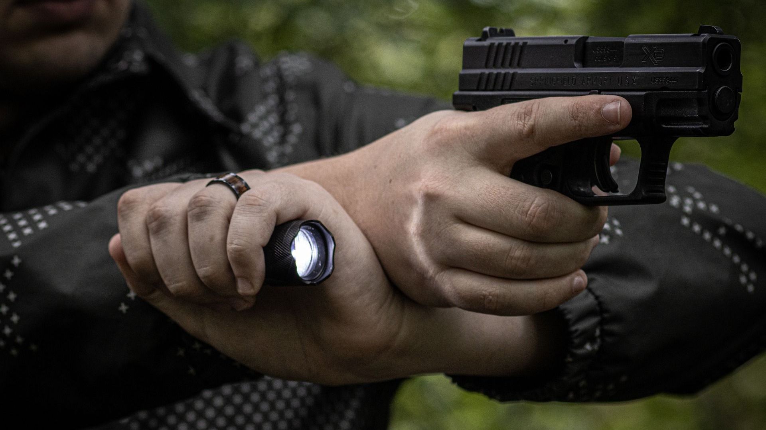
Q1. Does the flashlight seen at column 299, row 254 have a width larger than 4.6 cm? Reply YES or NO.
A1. NO.

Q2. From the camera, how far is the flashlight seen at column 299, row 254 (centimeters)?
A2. 55 cm.

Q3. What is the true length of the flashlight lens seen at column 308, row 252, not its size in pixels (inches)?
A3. 1 in.

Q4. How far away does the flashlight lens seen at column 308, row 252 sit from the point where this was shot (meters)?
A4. 0.55 m.

